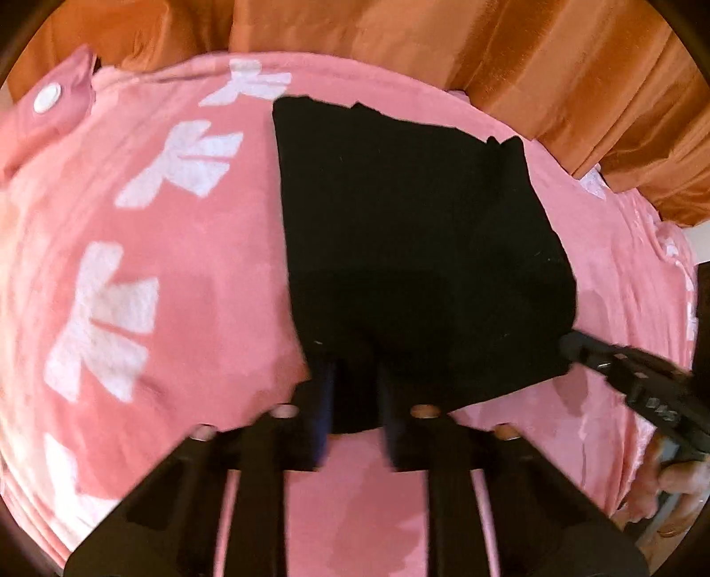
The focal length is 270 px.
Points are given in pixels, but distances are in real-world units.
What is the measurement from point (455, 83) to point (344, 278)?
1.234ft

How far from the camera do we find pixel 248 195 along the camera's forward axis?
168mm

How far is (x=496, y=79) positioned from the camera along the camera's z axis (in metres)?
0.269

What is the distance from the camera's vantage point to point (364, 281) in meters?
0.150

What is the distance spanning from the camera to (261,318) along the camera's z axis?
139 mm

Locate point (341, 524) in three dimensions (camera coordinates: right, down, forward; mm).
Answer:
(-10, 120, 102)

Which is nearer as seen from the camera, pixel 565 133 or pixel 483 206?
pixel 483 206

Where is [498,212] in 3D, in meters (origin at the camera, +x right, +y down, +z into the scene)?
(0.108, -0.063, 0.187)

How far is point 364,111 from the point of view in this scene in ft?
0.692

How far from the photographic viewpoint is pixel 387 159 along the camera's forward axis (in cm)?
19.0

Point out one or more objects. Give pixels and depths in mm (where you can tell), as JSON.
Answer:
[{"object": "pink blanket", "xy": [187, 275], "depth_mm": 139}, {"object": "orange curtain", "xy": [533, 67]}]

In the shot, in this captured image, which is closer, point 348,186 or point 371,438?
point 371,438

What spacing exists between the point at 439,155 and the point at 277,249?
155 mm

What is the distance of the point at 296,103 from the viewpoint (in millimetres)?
201

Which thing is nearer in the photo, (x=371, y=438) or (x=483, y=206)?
(x=371, y=438)

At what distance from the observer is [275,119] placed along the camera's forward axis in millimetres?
193

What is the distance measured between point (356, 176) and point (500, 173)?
133mm

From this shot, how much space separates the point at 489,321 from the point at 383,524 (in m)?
0.137
